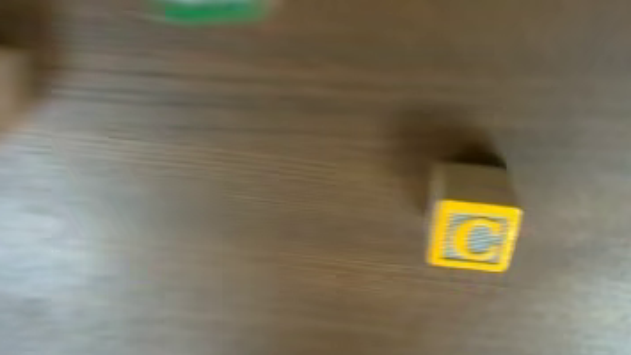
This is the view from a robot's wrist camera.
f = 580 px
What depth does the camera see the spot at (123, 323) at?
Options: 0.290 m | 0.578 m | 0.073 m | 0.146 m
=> 0.290 m
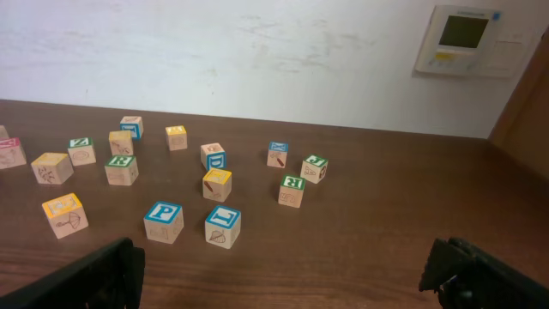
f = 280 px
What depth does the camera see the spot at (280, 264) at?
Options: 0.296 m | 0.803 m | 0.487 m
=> 0.296 m
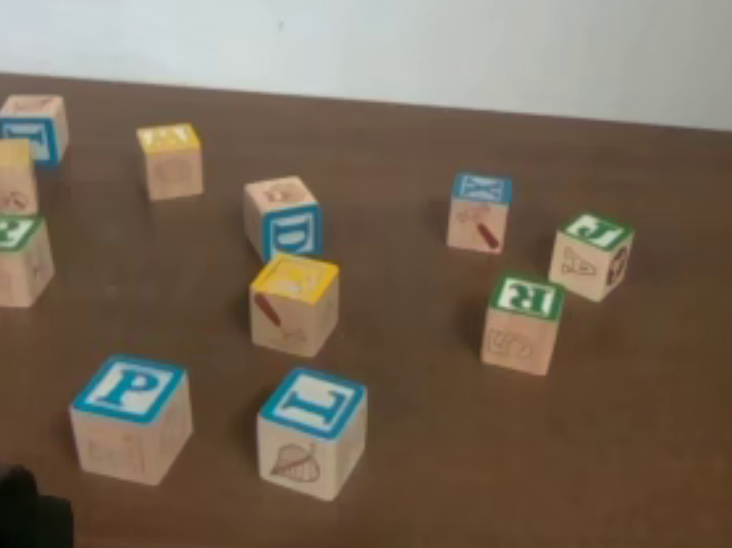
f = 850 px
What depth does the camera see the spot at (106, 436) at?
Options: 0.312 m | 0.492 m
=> 0.312 m
